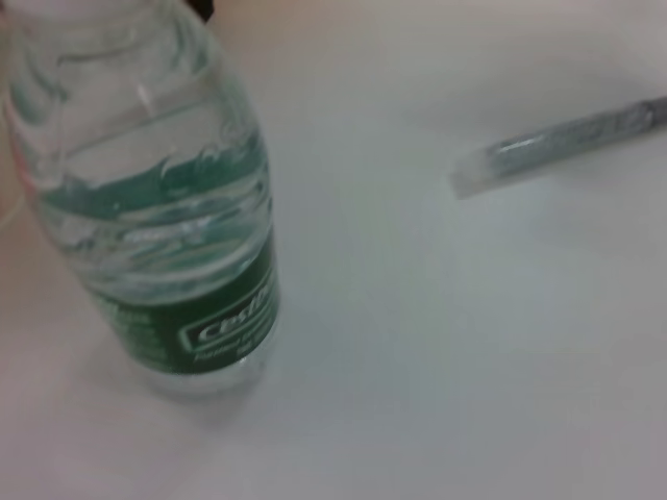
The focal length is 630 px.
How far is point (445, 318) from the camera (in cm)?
25.4
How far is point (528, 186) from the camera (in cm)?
29.0
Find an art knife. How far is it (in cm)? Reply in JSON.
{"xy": [552, 146], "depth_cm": 29.7}
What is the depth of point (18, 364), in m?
0.240
